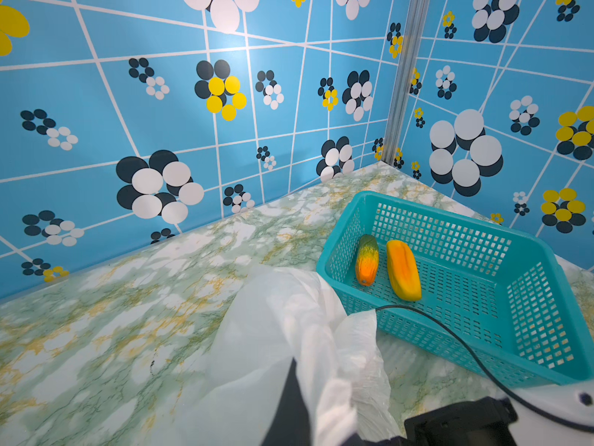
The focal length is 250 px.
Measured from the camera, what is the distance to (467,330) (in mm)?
415

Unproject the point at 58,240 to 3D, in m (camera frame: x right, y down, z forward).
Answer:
(-0.456, 0.029, 0.508)

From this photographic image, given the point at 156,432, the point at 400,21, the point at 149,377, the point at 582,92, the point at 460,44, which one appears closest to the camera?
the point at 156,432

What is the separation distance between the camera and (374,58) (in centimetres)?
66.9

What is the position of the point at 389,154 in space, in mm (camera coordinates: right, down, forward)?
(339, -237, 881)

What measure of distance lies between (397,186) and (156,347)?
68.3cm

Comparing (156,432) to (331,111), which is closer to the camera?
(156,432)

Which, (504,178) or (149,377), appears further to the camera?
(504,178)

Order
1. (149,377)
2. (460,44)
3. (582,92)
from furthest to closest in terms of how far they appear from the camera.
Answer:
(460,44)
(582,92)
(149,377)

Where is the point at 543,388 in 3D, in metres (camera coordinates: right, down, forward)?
(0.148, 0.093, 0.149)

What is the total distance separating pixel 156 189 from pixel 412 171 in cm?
77.4

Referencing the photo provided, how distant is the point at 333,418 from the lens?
68 millimetres

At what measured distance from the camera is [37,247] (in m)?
0.497

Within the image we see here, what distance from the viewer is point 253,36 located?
0.497 metres

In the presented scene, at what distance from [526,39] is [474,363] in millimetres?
624

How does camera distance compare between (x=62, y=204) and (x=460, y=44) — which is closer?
(x=62, y=204)

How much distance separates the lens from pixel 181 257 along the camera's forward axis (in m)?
0.548

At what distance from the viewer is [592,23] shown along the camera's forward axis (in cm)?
41.0

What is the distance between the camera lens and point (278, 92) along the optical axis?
0.585 meters

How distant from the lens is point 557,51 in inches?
18.13

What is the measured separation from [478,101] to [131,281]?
0.887 m

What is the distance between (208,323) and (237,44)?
0.497 metres

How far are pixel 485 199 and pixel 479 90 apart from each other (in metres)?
0.273
